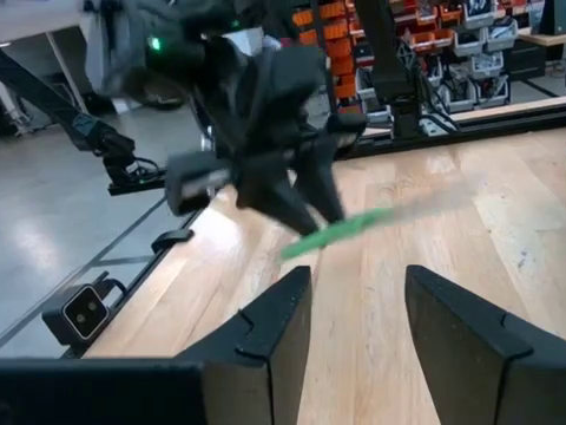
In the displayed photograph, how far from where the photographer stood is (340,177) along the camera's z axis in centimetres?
63.4

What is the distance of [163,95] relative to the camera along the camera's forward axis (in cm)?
29.5

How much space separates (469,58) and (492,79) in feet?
0.571

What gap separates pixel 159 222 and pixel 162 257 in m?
2.341

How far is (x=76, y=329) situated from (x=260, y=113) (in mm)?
296

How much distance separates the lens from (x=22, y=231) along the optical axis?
3.231 m

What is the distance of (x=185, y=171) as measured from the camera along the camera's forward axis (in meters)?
0.257

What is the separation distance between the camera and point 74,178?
4.373 m

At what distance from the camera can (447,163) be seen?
582mm

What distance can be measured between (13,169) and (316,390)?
19.420 feet

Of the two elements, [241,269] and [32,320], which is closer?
[241,269]

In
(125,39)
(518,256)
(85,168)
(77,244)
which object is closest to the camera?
(125,39)

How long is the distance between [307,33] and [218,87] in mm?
2437

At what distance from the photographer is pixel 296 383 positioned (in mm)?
81

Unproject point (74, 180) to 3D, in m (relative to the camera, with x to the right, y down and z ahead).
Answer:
(-2.230, -0.348, 4.324)

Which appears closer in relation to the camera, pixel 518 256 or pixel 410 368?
pixel 410 368

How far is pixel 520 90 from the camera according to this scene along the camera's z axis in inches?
123.46

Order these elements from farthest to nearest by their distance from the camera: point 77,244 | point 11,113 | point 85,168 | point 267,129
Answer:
point 11,113
point 85,168
point 77,244
point 267,129

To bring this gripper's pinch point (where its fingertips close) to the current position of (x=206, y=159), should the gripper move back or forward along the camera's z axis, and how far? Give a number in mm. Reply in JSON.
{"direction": "forward", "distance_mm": 163}

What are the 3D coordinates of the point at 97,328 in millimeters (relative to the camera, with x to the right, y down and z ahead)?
(-194, 122, 418)

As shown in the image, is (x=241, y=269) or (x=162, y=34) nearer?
(x=162, y=34)

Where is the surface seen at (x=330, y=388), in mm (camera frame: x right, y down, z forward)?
(36, 132, 282)

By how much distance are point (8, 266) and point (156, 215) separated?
3.196 ft

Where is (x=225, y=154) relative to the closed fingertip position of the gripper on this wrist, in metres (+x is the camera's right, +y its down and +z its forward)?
(-0.063, -0.063, 0.181)

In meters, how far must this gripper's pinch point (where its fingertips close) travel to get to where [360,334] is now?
0.234

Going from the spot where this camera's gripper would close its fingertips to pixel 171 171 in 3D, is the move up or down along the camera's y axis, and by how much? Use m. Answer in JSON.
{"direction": "up", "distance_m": 0.046}

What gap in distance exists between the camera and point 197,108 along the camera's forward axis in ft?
1.071
